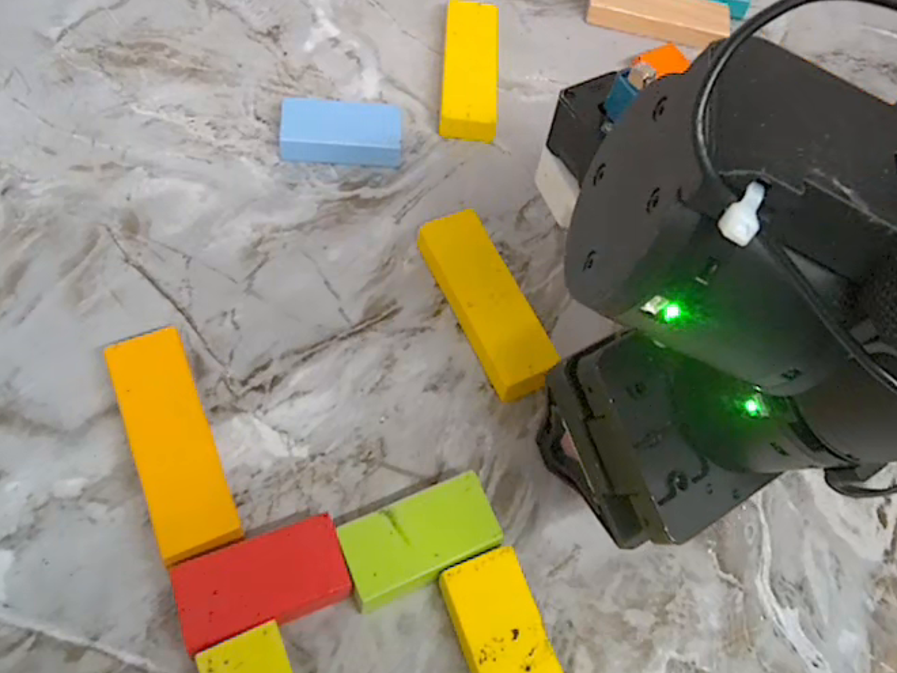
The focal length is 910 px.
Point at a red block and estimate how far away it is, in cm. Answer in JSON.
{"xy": [260, 579], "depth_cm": 33.6}
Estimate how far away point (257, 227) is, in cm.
43.3
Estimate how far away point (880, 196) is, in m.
0.190
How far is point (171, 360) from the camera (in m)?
0.375
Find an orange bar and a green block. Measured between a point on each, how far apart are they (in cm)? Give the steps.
Orange bar: at (174, 439), depth ≈ 35.8 cm
Green block: at (416, 537), depth ≈ 35.6 cm
Offset across the image ≈ 10.1 cm
Depth offset = 35.8 − 35.6 = 0.2 cm
Total distance = √(offset across the image² + depth offset²) = √(10.1² + 0.2²) = 10.1 cm
